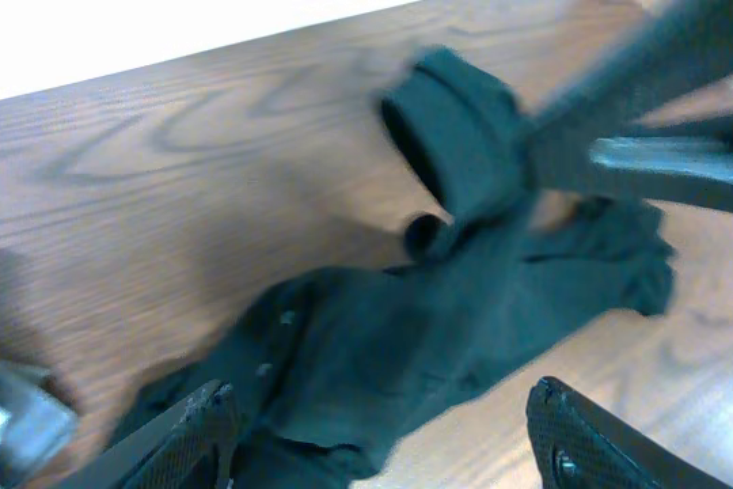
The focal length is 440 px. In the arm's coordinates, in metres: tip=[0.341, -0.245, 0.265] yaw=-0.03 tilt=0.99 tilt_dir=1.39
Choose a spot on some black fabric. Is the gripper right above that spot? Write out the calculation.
Black fabric: pixel (361, 348)
Going straight down, the gripper lands at: (298, 465)
Offset right in the image ~ 0.040 m
Offset up in the image ~ 0.083 m
Image right, in the arm's axes = (cos(yaw), sin(yaw)) = (cos(-0.03), sin(-0.03)) = (1.000, -0.030)
Image up, in the arm's axes = (-sin(yaw), cos(yaw)) = (0.030, 1.000)
Move = offset right * image right + offset up * image up = 0.040 * (1.000, -0.030) + 0.083 * (0.030, 1.000) = (0.042, 0.082) m
New position = tip + move = (0.341, -0.245) + (0.042, 0.082) = (0.383, -0.163) m
Length of the move = sqrt(0.042**2 + 0.082**2) = 0.092 m
Lined up (within 0.02 m)? 0.092 >= 0.02, so no
